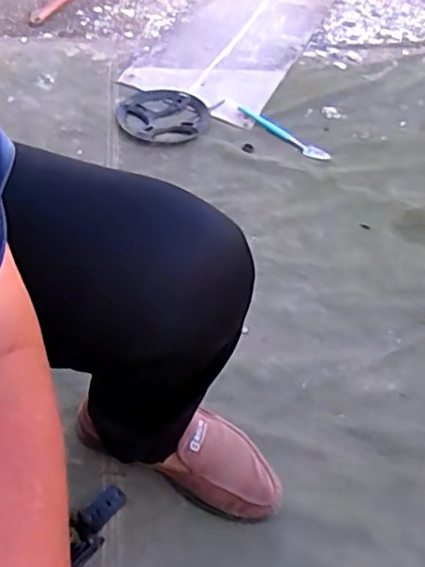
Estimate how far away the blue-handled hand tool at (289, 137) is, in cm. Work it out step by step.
Edges: (237, 109), (329, 161)
True span across the view ~ 20.3 cm
Span in the image = sqrt((329 - 237)**2 + (161 - 109)**2) = 106 px
Focal length ~ 630 px
Distance from the camera = focal length * true span / span in the image = 630 * 20.3 / 106 = 120.7 cm
